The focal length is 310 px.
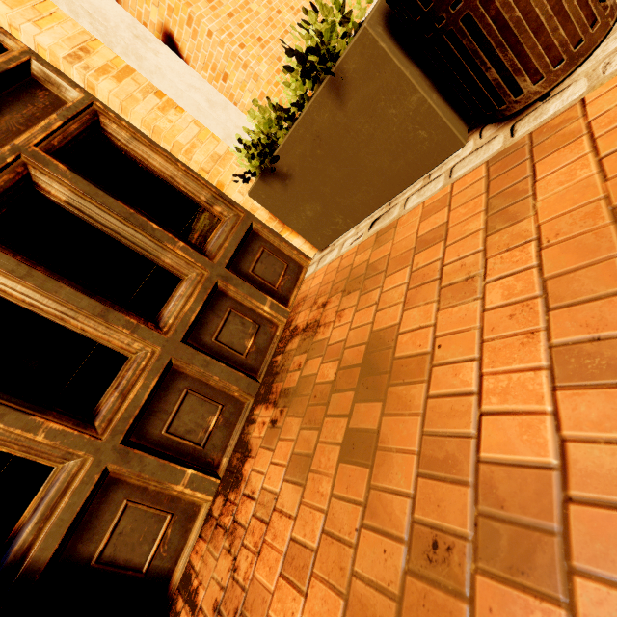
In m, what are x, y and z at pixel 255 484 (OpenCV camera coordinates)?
(-0.30, 1.00, 1.76)

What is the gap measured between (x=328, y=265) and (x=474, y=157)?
134 cm

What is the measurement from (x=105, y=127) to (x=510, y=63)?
281 centimetres

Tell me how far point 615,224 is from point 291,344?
6.26 feet

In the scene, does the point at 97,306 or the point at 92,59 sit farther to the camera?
the point at 92,59

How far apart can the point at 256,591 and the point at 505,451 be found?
121 cm

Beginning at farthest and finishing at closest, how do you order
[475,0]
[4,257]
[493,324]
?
[4,257], [475,0], [493,324]

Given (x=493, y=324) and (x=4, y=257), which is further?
(x=4, y=257)

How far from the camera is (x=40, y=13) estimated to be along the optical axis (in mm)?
2258

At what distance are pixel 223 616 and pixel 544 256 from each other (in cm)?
203

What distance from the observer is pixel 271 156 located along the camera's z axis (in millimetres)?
2158

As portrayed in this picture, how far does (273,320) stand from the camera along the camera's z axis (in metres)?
2.84

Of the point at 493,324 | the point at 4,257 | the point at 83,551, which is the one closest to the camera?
the point at 493,324

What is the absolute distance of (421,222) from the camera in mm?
1840

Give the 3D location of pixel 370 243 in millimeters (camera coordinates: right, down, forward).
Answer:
(455, -476, 2256)

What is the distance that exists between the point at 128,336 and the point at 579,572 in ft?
7.81

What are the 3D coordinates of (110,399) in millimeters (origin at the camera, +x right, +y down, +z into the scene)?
(-1289, 593, 2008)

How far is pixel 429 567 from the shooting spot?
848 mm

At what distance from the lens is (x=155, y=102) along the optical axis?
2584mm

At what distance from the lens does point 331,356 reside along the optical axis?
6.08 ft

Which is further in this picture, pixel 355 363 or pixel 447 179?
pixel 447 179

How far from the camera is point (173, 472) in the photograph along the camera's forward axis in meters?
2.03

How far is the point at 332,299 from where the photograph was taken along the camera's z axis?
89.3 inches
